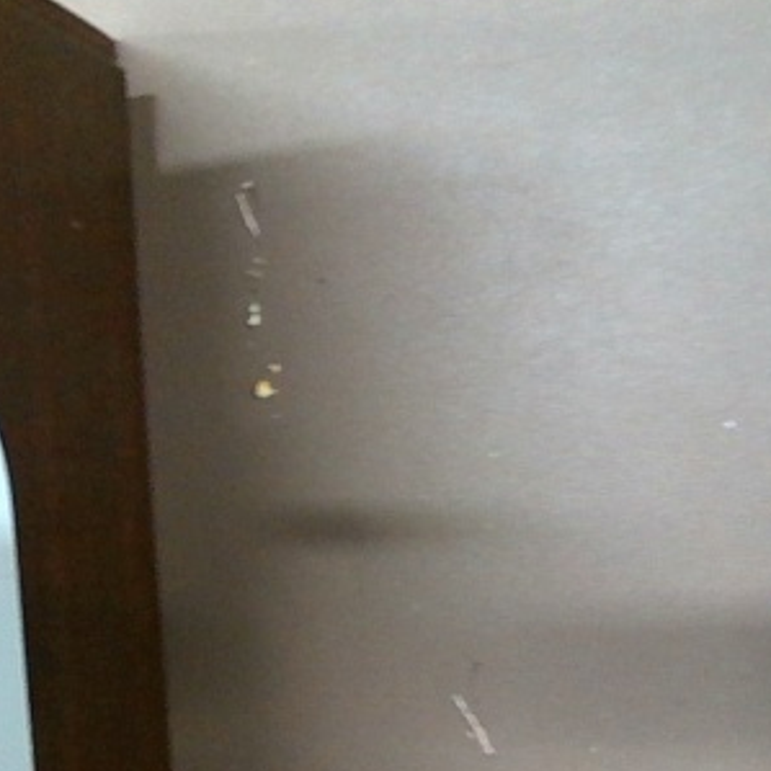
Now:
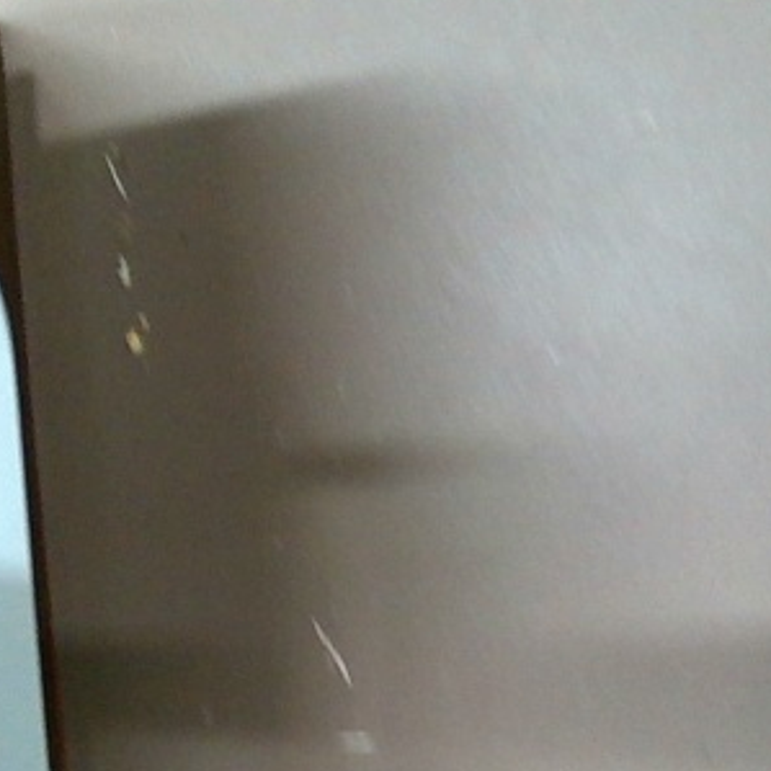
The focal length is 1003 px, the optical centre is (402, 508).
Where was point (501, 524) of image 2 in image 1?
[671, 597]
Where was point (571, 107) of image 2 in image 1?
[763, 154]
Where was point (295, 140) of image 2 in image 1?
[449, 179]
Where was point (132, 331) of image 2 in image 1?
[262, 378]
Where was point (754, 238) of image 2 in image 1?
out of view
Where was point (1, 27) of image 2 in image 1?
[120, 48]
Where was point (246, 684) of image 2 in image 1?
[382, 753]
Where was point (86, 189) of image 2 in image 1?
[213, 224]
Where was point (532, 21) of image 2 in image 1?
[721, 60]
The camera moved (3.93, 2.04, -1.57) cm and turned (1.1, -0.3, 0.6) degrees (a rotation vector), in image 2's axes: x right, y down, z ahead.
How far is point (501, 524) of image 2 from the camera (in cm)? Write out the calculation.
Same point in image 1: (671, 597)
Lens distortion: small
Corrected for the turn = (671, 597) rotated by (-1.1, 0.3, -0.6) degrees = (678, 614)
Disparity in x = 678 − 501 = 177 px
Pixels from centre = 678 − 402 = 276 px
Depth = (focal length × move right − pixels from centre × move ahead) ÷ disparity = (1003 × 3.93 − 276 × (-1.57)) ÷ 177 = (3941.79 − (-433.32)) ÷ 177 = 4375.11 ÷ 177 = 24.7 cm
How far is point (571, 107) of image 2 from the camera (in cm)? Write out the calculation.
Same point in image 1: (763, 154)
Lens distortion: small
Corrected for the turn = (763, 154) rotated by (-1.1, 0.3, -0.6) degrees = (763, 171)
Disparity in x = 763 − 571 = 192 px
Pixels from centre = 763 − 402 = 361 px
Depth = (focal length × move right − pixels from centre × move ahead) ÷ disparity = (1003 × 3.93 − 361 × (-1.57)) ÷ 192 = (3941.79 − (-566.77)) ÷ 192 = 4508.56 ÷ 192 = 23.5 cm
